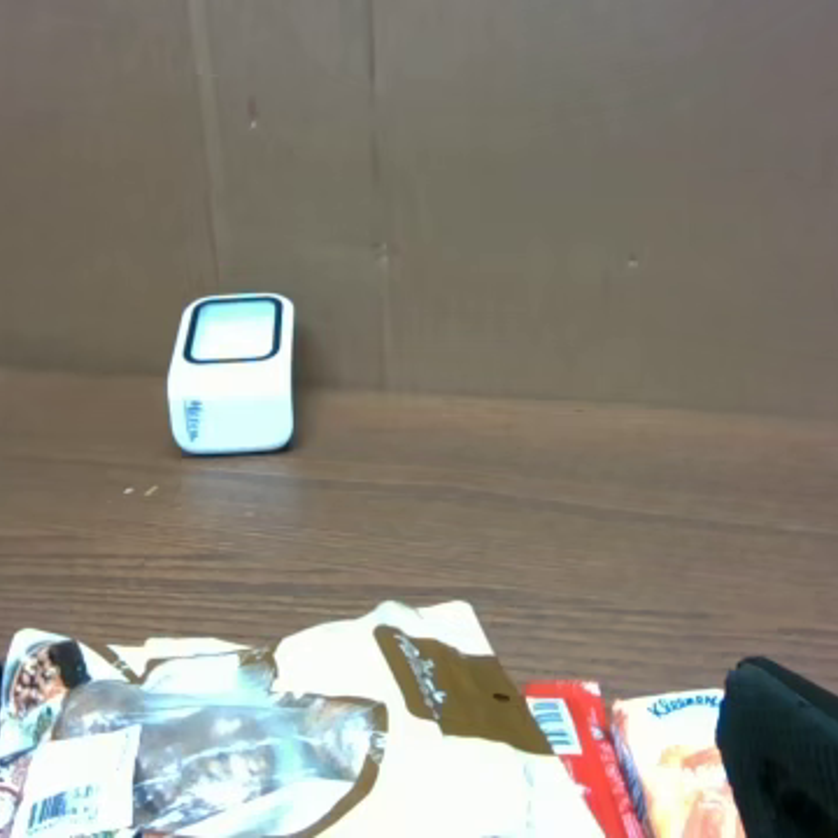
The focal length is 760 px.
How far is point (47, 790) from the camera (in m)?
0.256
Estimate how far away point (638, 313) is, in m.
0.574
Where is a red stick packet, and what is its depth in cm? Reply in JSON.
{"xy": [566, 706], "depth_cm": 31.9}
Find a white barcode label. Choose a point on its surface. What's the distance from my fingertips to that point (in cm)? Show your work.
Where the fingertips would meet: pixel (359, 693), depth ≈ 9.5 cm
White barcode label: pixel (80, 776), depth ≈ 26.0 cm
Ahead = object depth − fingertip depth = 26.0 − 9.5 = 16.5 cm
Right of the fingertips ≈ -9.7 cm
Down from the fingertips ≈ 9.0 cm
Total distance = √(ahead² + right² + down²) = √(16.5² + (-9.7)² + 9.0²) = 21.2 cm
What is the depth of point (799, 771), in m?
0.078
